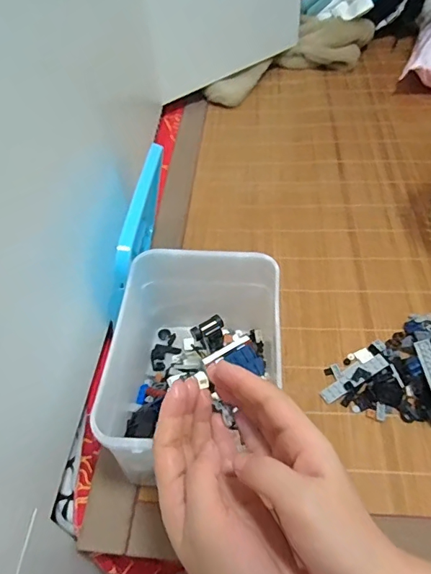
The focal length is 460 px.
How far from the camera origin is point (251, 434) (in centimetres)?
32.3

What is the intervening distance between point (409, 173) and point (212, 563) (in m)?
0.686

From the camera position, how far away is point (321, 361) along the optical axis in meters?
0.520

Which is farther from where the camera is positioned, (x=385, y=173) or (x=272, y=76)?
(x=272, y=76)

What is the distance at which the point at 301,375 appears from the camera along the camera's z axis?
50.9 cm

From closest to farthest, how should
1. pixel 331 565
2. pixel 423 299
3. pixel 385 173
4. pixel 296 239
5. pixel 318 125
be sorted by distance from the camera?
pixel 331 565, pixel 423 299, pixel 296 239, pixel 385 173, pixel 318 125

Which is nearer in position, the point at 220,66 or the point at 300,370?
the point at 300,370

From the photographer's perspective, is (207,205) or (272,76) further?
(272,76)

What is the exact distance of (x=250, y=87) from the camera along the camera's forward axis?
3.138 feet

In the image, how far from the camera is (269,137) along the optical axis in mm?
845

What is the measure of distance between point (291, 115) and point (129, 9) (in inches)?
13.23

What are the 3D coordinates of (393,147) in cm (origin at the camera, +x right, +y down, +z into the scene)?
(30.7, -24.1, 80.7)

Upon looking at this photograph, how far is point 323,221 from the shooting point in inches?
26.63

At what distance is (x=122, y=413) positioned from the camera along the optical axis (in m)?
0.428

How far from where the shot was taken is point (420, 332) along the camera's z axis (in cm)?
52.2

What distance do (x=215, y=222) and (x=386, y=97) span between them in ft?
1.600

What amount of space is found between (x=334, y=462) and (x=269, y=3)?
3.136 feet

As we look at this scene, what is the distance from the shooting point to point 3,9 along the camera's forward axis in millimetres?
670

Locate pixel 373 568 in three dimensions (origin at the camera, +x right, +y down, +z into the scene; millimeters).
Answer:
(81, 144, 231)

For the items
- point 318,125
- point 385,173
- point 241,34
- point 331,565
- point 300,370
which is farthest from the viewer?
point 241,34

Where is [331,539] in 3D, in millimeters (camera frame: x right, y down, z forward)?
(61, 131, 235)

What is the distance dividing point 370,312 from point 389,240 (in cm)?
14.4

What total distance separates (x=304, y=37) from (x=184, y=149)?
1.357 ft
